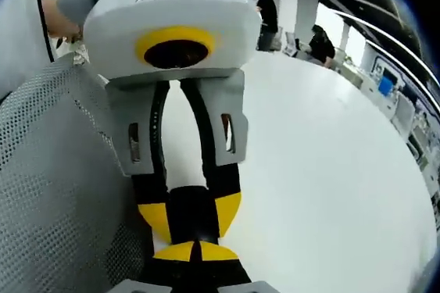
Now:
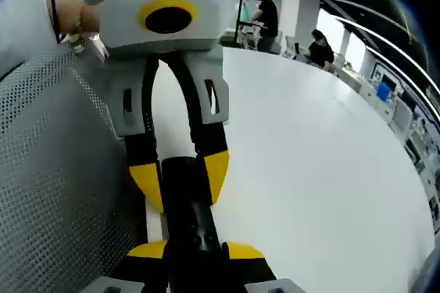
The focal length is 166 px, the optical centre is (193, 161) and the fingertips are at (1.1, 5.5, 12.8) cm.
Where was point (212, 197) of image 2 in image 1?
[221, 228]
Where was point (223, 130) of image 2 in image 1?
[238, 169]
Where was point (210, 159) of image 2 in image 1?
[221, 200]
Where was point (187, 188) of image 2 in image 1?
[196, 219]
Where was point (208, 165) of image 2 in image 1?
[218, 206]
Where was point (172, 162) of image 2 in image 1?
[181, 192]
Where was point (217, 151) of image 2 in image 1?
[229, 193]
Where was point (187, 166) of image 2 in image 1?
[196, 197]
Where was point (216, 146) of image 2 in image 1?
[229, 188]
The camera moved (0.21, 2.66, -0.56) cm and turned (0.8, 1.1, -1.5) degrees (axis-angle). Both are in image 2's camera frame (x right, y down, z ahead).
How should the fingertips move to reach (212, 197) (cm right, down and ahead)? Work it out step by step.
Same point in image 1: (221, 228)
Lens distortion: too large to triangulate
Depth by eye ≈ 14.7 cm
Right of the camera = (x - centre x) * depth / focal length = (212 - 193) * 14.7 / 166 = 1.7 cm
Down from the camera = (y - centre y) * depth / focal length = (197 - 161) * 14.7 / 166 = 3.2 cm
Offset = (right, down, depth) - fingertips = (1.7, 3.2, 14.7) - (1.1, 5.5, 12.8) = (0.6, -2.3, 1.9) cm
Between the fingers? no
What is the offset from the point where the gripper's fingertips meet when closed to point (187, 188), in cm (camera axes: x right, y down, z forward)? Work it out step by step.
Same point in image 1: (196, 219)
Lens distortion: small
With the camera's turn undone = (196, 219) rotated by (-0.8, -1.1, 1.5) degrees = (191, 222)
Disparity in y = 222 - 188 = 34 px
Pixels from centre = 222 - 161 = 61 px
Depth = (focal length * move down - pixels from centre * move ahead) / disparity = (166 * 2.66 - 61 * (-0.56)) / 34 = (441.56 - (-34.16)) / 34 = 475.72 / 34 = 14.0 cm
Right of the camera = (x - centre x) * depth / focal length = (187 - 193) * 14.0 / 166 = -0.5 cm
Down from the camera = (y - centre y) * depth / focal length = (188 - 161) * 14.0 / 166 = 2.3 cm
Offset = (right, down, depth) - fingertips = (-0.5, 2.3, 14.0) - (1.1, 5.5, 12.8) = (-1.6, -3.2, 1.2) cm
Between the fingers? no
